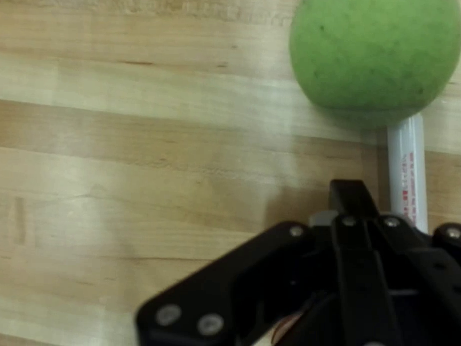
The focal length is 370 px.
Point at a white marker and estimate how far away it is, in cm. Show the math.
Location: (408, 172)
Edge pixels: (389, 175), (425, 173)
Apparent size = √((425 - 389)² + (175 - 173)²) = 36 px
Actual size ≈ 1.5 cm
Depth = focal length · actual size / apparent size = 370 · 1.5 / 36 = 15.4 cm
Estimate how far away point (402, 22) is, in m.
0.113
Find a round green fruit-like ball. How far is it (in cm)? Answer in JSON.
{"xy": [376, 46], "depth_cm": 11.6}
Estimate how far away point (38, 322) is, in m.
0.206
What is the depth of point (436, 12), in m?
0.115
